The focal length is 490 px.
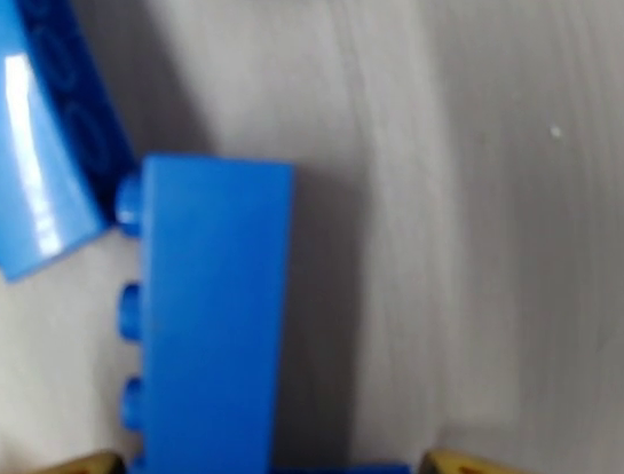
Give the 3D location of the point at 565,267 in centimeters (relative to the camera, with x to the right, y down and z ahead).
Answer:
(5.8, 0.7, 9.7)

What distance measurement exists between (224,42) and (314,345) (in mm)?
62

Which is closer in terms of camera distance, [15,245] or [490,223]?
[15,245]

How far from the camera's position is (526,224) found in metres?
0.095

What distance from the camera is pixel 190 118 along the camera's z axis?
0.283 feet

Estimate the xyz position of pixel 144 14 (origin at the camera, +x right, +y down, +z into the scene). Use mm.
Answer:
(-32, -44, 82)

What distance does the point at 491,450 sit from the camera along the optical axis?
104 mm

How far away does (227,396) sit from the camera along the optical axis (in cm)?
6.3

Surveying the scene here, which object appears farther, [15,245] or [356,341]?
[356,341]

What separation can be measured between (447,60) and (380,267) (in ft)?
0.143

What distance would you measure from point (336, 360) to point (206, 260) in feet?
0.153

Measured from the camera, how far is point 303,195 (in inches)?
3.56

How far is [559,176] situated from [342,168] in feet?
0.161

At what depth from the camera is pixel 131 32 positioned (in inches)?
3.23

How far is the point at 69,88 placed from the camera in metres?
0.063

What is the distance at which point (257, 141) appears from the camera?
0.088 metres

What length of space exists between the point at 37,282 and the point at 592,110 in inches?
5.08

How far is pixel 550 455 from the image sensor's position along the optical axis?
0.107m

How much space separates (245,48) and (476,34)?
4.7 centimetres

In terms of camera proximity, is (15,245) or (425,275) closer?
(15,245)

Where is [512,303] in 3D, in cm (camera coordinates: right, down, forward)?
(4.4, 1.4, 9.8)
